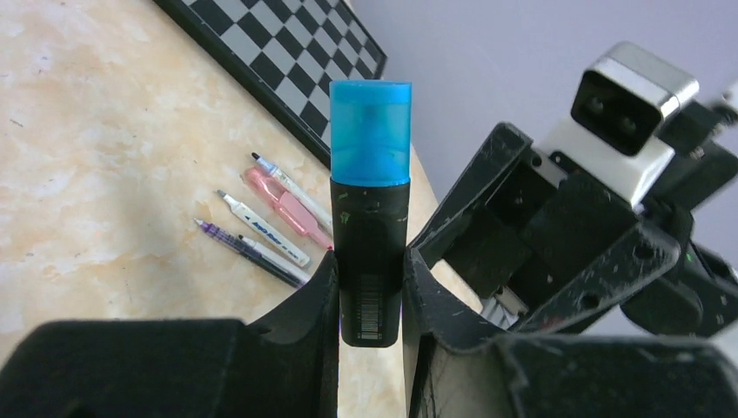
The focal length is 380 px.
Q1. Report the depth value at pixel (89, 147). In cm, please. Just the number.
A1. 26.0

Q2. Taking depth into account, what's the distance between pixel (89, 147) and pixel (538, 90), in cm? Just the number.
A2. 58.9

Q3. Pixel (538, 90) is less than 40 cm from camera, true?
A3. No.

